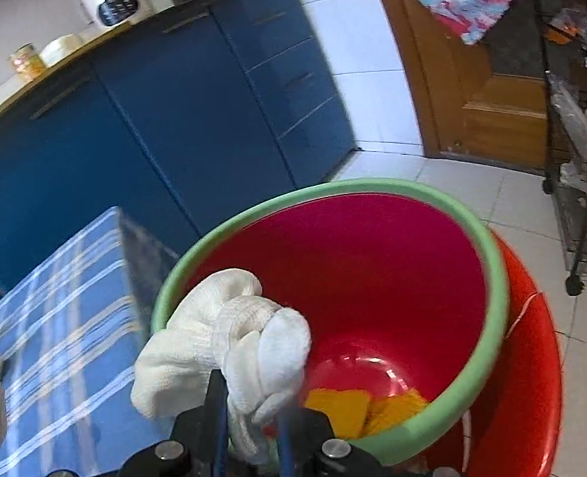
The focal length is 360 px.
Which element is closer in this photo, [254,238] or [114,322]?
[114,322]

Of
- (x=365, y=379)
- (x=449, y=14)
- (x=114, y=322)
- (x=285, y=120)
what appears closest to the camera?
(x=114, y=322)

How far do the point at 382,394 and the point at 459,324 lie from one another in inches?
6.26

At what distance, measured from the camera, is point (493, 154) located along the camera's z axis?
1.072 meters

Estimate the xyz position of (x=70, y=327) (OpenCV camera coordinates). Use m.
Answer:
(-0.200, 0.076, 0.269)

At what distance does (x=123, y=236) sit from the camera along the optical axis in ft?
1.252

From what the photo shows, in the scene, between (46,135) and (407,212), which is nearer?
(407,212)

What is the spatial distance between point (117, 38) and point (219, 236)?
26.56 inches

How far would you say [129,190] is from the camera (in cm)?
76.9

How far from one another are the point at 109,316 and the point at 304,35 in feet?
3.824

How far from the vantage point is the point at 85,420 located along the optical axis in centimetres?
18.2

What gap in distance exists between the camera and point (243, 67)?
0.949 m

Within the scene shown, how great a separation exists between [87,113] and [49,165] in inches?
5.50

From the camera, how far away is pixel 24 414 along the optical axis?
20.3 cm

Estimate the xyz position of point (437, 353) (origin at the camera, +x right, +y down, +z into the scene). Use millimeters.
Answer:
(158, 117, 347)

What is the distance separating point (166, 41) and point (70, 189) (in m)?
0.435

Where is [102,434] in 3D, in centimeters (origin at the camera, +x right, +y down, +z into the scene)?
(-11.5, 11.7, 17.1)

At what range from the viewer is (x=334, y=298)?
396 mm

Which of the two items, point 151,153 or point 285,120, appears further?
point 285,120

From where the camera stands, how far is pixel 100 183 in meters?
0.711

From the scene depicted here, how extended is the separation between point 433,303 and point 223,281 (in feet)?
0.834

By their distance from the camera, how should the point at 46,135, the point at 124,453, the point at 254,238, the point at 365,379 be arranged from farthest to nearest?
1. the point at 46,135
2. the point at 365,379
3. the point at 254,238
4. the point at 124,453

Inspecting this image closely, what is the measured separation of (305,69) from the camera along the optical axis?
3.740 feet
